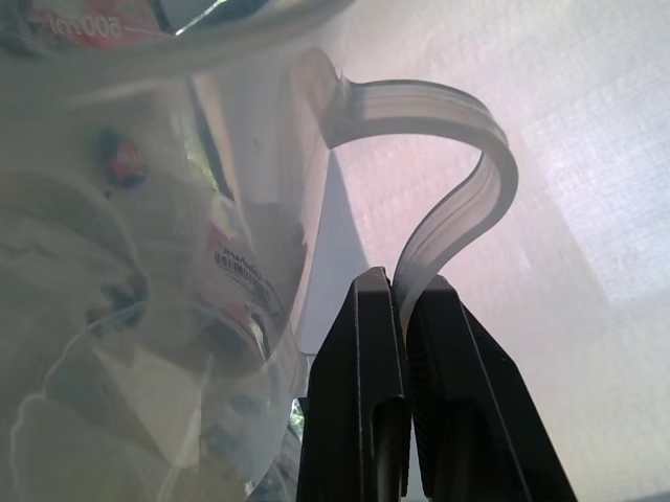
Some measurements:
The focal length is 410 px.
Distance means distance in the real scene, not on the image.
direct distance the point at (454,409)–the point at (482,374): 0.007 m
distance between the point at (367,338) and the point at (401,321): 0.011 m
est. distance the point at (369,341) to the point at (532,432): 0.027 m
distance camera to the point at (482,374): 0.064 m
